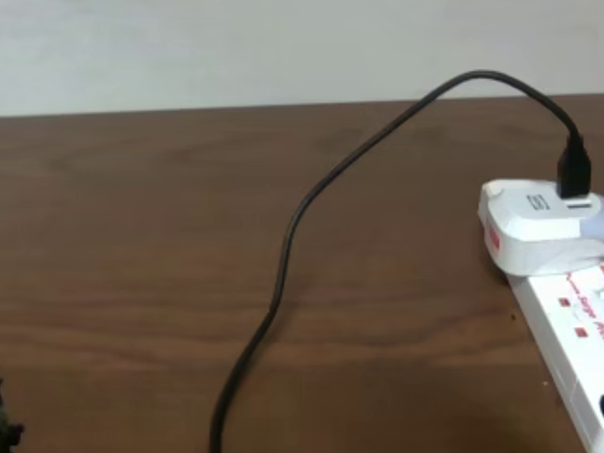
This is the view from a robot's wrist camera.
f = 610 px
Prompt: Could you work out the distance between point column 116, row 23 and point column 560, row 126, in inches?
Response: 16.9 in

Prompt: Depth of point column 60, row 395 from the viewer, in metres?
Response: 0.320 m

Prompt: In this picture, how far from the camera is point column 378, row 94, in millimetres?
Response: 615 mm

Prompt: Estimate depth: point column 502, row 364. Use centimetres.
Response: 32.5 cm

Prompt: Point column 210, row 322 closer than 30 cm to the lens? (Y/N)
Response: N

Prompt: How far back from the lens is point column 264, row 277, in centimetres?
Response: 39.3 cm

